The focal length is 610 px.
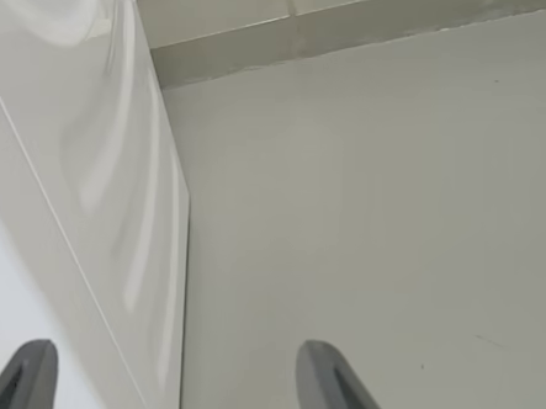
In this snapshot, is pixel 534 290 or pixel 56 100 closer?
pixel 56 100

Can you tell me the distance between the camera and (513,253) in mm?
608

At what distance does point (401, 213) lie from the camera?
0.672m

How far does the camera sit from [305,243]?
0.660 m

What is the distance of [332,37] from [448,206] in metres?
0.385

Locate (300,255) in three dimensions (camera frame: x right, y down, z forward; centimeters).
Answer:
(2.7, 5.4, 64.7)

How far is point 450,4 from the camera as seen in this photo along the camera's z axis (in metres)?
0.940

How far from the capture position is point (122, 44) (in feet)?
1.668

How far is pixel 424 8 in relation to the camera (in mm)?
938

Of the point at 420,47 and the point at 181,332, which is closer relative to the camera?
the point at 181,332

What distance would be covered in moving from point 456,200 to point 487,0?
0.401 m

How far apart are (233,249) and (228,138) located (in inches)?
8.65

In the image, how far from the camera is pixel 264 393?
0.523 metres

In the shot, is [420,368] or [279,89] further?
[279,89]

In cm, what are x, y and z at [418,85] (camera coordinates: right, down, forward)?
(18.4, -15.2, 85.0)

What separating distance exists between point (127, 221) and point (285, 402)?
0.210 meters

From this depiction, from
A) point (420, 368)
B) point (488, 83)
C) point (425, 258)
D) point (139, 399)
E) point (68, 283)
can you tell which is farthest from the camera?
point (488, 83)

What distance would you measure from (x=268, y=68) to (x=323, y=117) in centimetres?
17.7

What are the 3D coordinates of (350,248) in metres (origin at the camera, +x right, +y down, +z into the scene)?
(0.078, 0.046, 0.645)

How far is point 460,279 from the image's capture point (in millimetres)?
592

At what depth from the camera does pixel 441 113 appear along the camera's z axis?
2.608 ft

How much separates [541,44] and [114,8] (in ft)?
1.987

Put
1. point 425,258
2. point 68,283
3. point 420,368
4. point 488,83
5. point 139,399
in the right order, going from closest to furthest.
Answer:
point 68,283, point 139,399, point 420,368, point 425,258, point 488,83
